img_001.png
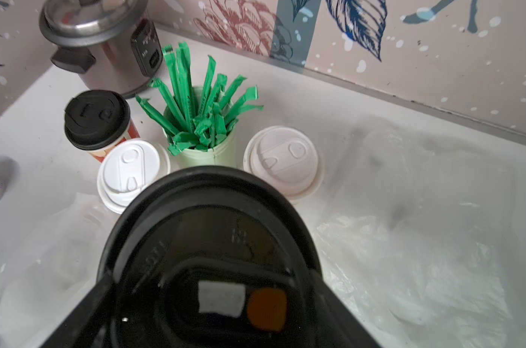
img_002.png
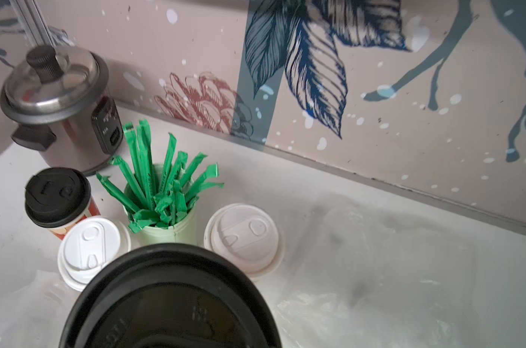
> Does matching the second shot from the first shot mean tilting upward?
yes
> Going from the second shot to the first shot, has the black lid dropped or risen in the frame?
risen
